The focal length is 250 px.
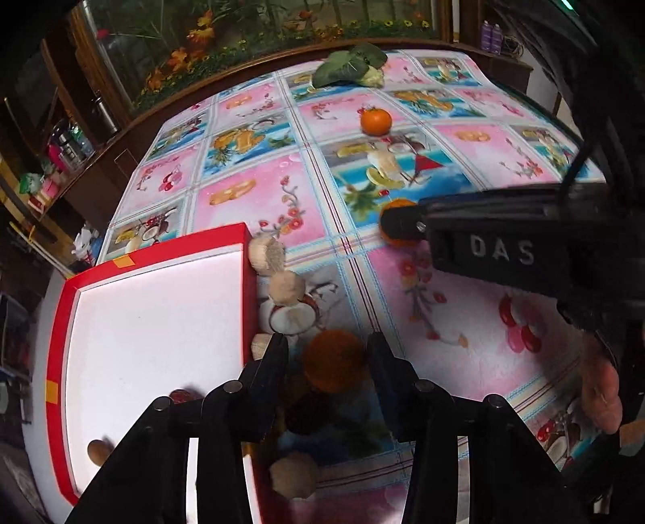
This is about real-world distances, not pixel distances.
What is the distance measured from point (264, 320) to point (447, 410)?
128 millimetres

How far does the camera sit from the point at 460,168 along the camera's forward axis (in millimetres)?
205

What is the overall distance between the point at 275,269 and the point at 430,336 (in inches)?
4.38

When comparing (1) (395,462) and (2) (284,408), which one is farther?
(2) (284,408)

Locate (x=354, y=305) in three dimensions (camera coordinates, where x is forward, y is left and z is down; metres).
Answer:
(0.157, -0.019, 0.019)

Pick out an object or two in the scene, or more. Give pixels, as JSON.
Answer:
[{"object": "red tray", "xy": [61, 323]}]

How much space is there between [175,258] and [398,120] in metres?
0.295

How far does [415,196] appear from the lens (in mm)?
194

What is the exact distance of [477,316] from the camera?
137mm

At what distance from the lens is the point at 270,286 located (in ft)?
0.528

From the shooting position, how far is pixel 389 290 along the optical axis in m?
0.158

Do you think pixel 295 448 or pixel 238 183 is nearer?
pixel 295 448

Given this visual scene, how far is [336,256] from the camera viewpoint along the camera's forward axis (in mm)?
179

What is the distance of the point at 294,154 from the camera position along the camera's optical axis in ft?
0.819

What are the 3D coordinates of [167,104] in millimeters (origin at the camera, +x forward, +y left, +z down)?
(806, 770, -840)

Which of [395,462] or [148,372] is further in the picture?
[148,372]

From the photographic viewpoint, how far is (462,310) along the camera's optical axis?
0.463ft

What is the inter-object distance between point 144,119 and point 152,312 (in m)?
1.299
